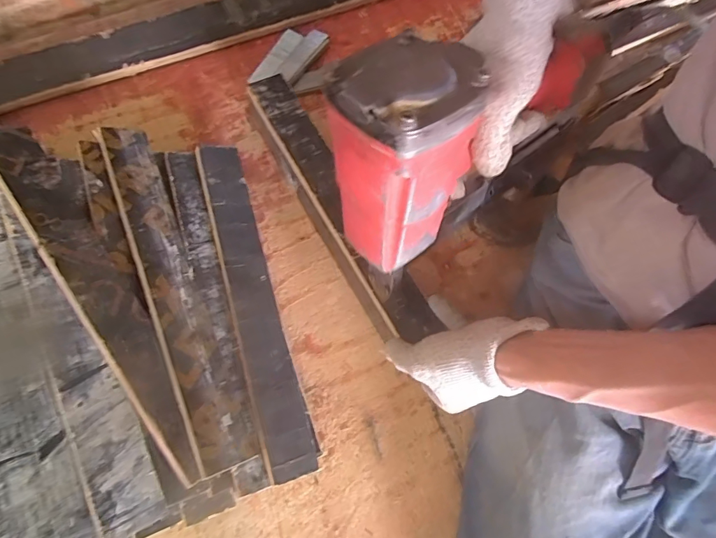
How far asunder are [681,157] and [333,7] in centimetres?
49.4

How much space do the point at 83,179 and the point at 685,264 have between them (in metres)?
0.543

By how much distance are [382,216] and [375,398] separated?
26.8 centimetres

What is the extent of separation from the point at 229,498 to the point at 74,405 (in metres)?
0.159

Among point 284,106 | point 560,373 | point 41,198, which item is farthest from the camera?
point 284,106

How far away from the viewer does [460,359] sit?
359mm

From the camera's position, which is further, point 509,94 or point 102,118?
point 102,118

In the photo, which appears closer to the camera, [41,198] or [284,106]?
[41,198]

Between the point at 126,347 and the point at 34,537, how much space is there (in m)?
0.152

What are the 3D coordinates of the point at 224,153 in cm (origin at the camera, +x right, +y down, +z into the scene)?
(-15.5, -13.3, 51.1)

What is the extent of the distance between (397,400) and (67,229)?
0.367m

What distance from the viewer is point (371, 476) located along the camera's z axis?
0.463 m

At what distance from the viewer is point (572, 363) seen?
1.032 ft

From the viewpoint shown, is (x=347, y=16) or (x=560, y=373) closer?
(x=560, y=373)

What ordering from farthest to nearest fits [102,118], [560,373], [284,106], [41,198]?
[102,118] > [284,106] > [41,198] > [560,373]

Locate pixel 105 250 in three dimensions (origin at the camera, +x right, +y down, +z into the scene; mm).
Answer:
(-240, -18, 419)

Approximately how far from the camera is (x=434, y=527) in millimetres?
451

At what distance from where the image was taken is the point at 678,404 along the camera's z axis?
27.8cm

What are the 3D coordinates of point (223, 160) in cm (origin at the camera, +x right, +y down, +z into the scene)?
(-15.4, -12.5, 50.7)

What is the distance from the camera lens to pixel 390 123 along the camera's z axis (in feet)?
0.727

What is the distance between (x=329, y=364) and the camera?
493 mm

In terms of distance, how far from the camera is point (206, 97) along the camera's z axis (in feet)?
1.928

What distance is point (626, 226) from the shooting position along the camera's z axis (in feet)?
1.188
